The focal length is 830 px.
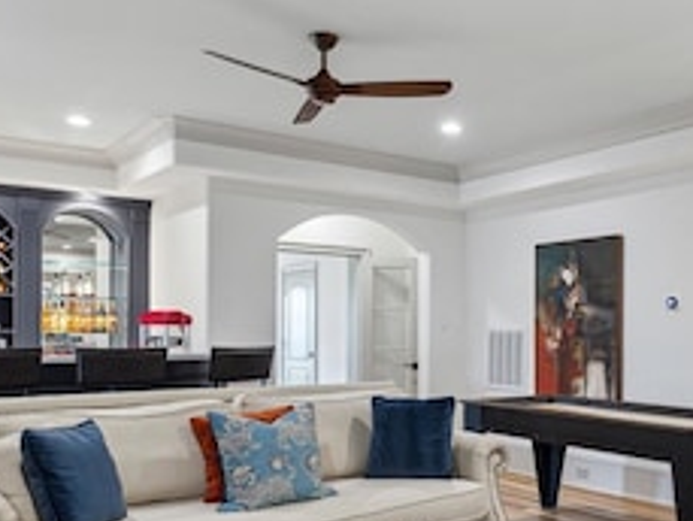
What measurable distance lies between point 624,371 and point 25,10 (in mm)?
4236

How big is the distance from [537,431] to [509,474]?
2109 mm

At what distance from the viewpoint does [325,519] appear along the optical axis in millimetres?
3269

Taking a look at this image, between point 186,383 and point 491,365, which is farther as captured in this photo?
point 491,365

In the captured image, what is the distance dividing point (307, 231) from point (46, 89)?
11.6 feet

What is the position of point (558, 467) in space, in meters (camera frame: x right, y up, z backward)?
(1.37, -1.32, -5.05)

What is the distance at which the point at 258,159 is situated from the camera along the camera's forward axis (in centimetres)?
608

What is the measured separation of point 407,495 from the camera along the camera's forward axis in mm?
3568

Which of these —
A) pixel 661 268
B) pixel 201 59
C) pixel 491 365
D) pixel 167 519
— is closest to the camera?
pixel 167 519

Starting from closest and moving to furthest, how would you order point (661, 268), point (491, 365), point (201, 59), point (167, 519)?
point (167, 519) → point (201, 59) → point (661, 268) → point (491, 365)

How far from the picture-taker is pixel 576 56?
4202 millimetres

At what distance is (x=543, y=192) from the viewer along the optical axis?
251 inches

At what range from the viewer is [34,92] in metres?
5.33

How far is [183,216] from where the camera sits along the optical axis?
6.72m

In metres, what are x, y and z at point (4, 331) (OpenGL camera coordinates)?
(-2.50, -0.56, -6.81)

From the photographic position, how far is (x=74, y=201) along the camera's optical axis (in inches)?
273

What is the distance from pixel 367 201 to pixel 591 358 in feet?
7.27

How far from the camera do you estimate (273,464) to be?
135 inches

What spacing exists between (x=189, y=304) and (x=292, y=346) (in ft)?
9.04

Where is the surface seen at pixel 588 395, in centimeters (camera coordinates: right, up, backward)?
(185, -102, -597)

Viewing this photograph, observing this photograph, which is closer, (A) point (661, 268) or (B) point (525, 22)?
(B) point (525, 22)

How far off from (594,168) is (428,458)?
2775mm

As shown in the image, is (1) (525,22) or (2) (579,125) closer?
(1) (525,22)
